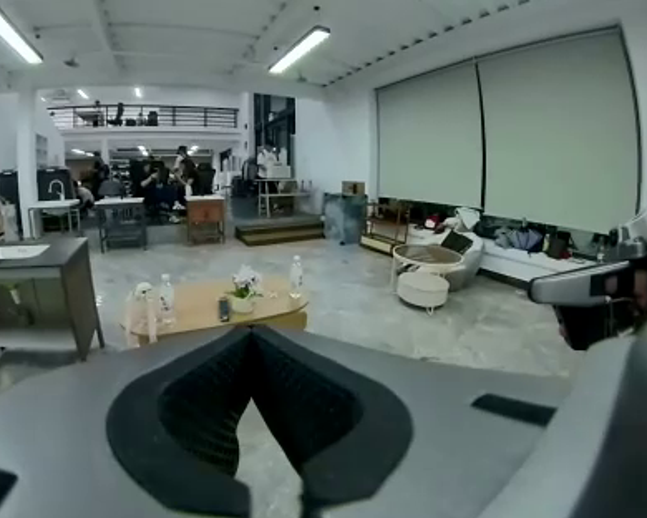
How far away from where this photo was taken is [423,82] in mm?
3125

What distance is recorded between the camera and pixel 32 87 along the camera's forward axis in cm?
141.8

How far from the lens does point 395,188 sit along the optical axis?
13.266ft

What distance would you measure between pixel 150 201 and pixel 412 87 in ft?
15.385

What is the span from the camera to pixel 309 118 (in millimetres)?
4987

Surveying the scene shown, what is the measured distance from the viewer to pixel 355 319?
2079mm

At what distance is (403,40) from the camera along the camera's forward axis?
2.610 metres

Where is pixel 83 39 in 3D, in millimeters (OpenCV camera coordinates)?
(-2597, -2477, 1257)

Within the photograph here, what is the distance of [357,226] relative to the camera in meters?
4.188

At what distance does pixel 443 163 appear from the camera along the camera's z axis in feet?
10.871

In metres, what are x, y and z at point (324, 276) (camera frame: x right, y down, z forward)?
(0.012, 0.195, 2.877)

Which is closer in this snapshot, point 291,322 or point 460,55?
point 291,322

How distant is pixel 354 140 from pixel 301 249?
217.9 centimetres

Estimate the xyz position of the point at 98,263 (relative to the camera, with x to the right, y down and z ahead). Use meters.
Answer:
(-2.831, 0.193, 2.411)

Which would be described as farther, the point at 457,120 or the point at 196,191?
the point at 196,191

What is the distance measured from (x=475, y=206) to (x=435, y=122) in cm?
126.1

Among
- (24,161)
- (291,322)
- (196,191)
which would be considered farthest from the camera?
(196,191)

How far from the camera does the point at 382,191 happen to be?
424.5cm

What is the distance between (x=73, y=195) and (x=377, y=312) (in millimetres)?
4614

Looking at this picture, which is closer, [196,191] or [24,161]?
[24,161]

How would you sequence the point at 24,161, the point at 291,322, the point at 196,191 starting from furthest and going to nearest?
the point at 196,191, the point at 24,161, the point at 291,322

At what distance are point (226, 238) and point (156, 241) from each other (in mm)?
1208

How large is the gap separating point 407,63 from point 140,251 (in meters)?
4.759
